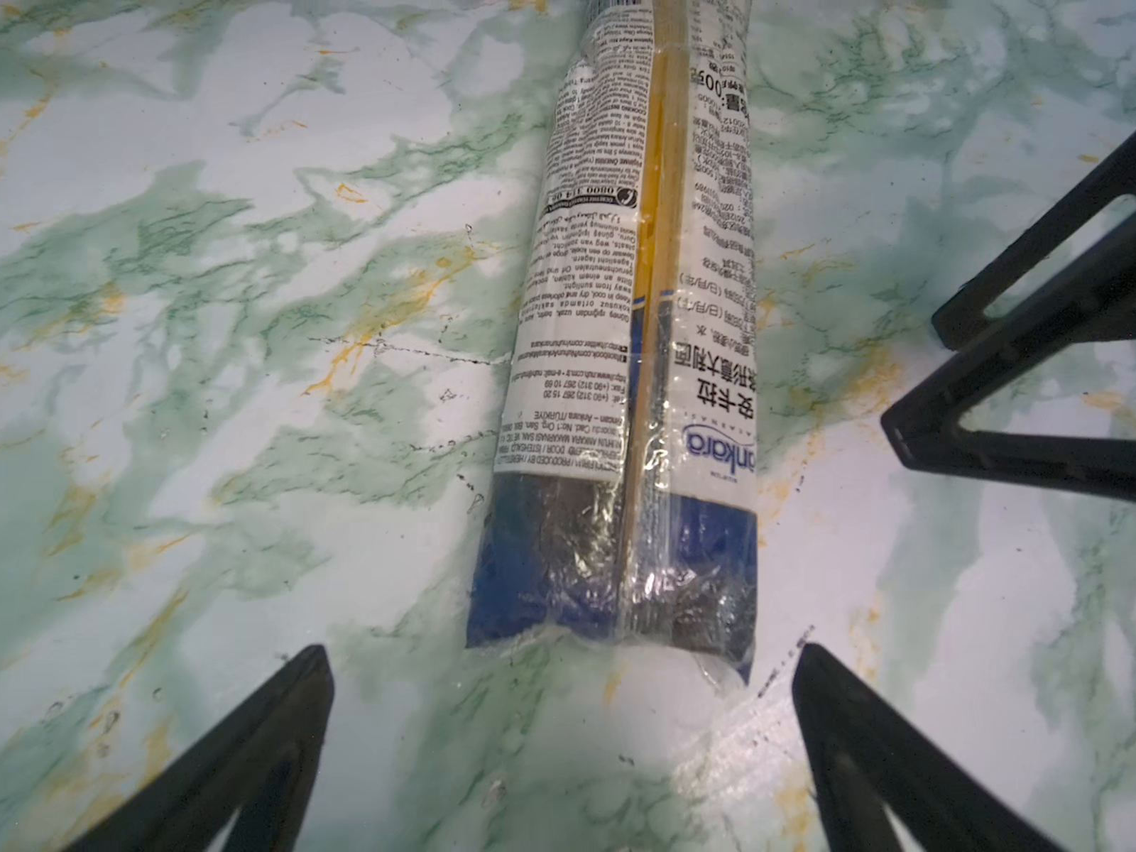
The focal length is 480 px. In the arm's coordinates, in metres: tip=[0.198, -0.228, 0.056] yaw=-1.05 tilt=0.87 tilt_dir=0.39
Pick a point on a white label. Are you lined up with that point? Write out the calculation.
White label: pixel (561, 436)
Where the gripper would land, going straight down: (527, 652)
Gap right in the image ~ 0.006 m
Gap up in the image ~ 0.052 m
Image right, in the arm's axes = (cos(yaw), sin(yaw)) = (cos(-1.05), sin(-1.05)) = (0.498, -0.867)
Image up, in the arm's axes = (-sin(yaw), cos(yaw)) = (0.867, 0.498)
Move = gap right * image right + gap up * image up = 0.006 * (0.498, -0.867) + 0.052 * (0.867, 0.498) = (0.048, 0.021) m
Target = tip + move = (0.198, -0.228) + (0.048, 0.021) = (0.246, -0.207) m
Length of the move = sqrt(0.048**2 + 0.021**2) = 0.052 m
Lined up (within 0.02 m)? 0.052 >= 0.02, so no
